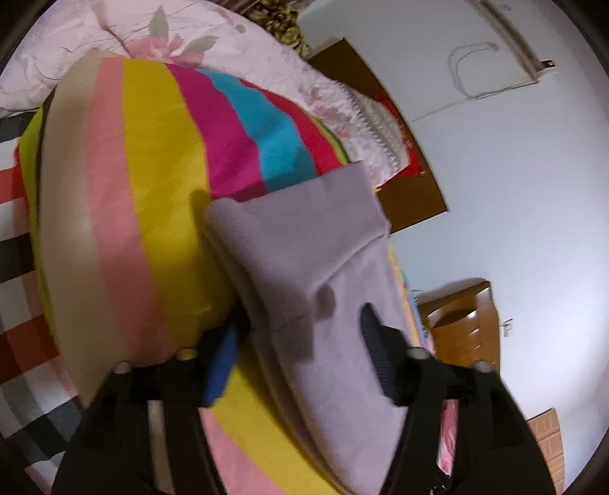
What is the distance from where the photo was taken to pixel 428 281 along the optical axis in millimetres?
1558

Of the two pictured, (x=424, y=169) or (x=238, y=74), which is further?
(x=424, y=169)

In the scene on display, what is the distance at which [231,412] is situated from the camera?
86 mm

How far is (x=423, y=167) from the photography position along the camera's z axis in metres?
1.35

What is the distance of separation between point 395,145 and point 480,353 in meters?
1.68

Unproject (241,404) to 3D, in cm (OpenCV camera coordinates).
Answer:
(-2.9, 7.3, 9.2)

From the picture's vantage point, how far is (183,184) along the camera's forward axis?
109 millimetres

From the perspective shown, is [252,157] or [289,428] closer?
[289,428]

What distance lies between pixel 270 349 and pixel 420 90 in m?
1.80

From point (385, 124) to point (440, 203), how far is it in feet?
2.19

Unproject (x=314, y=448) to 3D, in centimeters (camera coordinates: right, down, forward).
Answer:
(0.7, 11.8, 10.3)

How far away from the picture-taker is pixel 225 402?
0.09m

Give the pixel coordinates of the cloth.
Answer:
(301,244)

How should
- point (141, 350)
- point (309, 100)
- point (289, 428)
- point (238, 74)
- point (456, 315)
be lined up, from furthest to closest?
point (456, 315) > point (309, 100) > point (238, 74) > point (289, 428) > point (141, 350)

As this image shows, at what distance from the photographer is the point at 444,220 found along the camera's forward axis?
1404 millimetres

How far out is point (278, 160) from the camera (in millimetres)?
172

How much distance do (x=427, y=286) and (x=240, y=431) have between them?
5.834 ft

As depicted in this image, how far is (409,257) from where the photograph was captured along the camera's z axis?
5.177 ft
